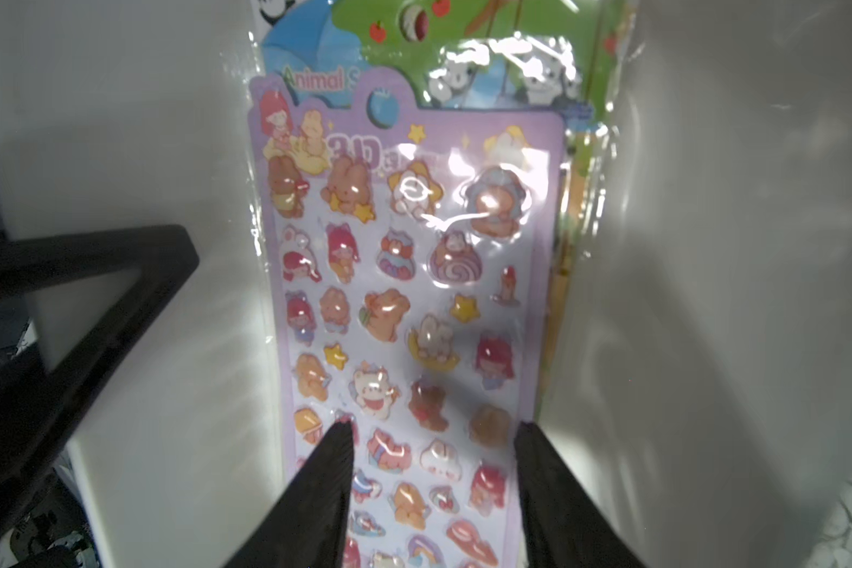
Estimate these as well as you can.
Q1. Is the fingertip distance to the purple sheet at column 412, row 284 shorter than 80 millimeters?
A1. Yes

Q2. Please say distance from gripper finger tip until the green panda sheet at column 469, row 30. [mm]
A2. Approx. 96 millimeters

